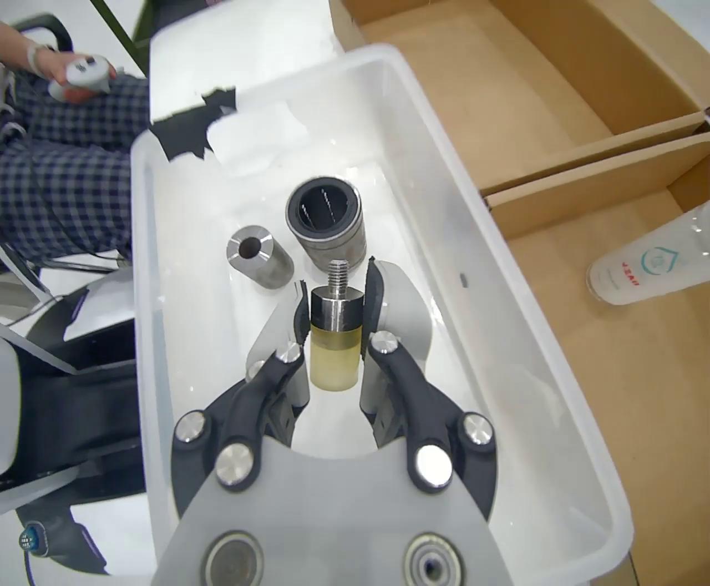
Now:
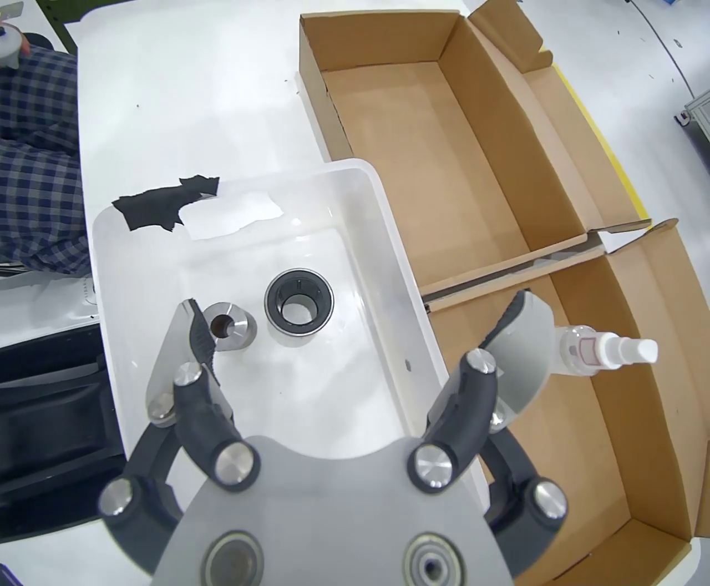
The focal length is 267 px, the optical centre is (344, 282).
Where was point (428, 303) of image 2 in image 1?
[488, 197]
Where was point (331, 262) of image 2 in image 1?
[374, 195]
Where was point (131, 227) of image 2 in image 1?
[168, 157]
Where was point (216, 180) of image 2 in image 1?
[233, 91]
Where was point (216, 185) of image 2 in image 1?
[234, 96]
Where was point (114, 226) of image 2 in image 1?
[155, 157]
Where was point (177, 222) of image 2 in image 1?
[207, 147]
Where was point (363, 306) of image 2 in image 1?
[411, 238]
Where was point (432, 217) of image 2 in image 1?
[492, 136]
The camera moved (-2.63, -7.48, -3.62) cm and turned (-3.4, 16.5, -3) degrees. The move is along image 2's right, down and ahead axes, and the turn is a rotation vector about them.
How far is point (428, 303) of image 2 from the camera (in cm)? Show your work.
Same point in image 1: (488, 197)
Lens distortion: small
Corrected for the turn = (488, 197) rotated by (3.4, -16.5, 3) degrees = (406, 194)
Parallax in y = 194 − 303 = -109 px
Pixels from centre = 194 − 282 = -88 px
Depth = (focal length × move down − pixels from centre × move ahead) / parallax = (267 × (-7.48) − (-88) × (-3.62)) / (-109) = (-1997.16 − 318.56) / (-109) = -2315.72 / (-109) = 21.2 cm
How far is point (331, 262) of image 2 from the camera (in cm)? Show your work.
Same point in image 1: (374, 195)
Lens distortion: small
Corrected for the turn = (374, 195) rotated by (3.4, -16.5, 3) degrees = (301, 176)
Parallax in y = 176 − 262 = -86 px
Pixels from centre = 176 − 282 = -106 px
Depth = (focal length × move down − pixels from centre × move ahead) / parallax = (267 × (-7.48) − (-106) × (-3.62)) / (-86) = (-1997.16 − 383.72) / (-86) = -2380.88 / (-86) = 27.7 cm
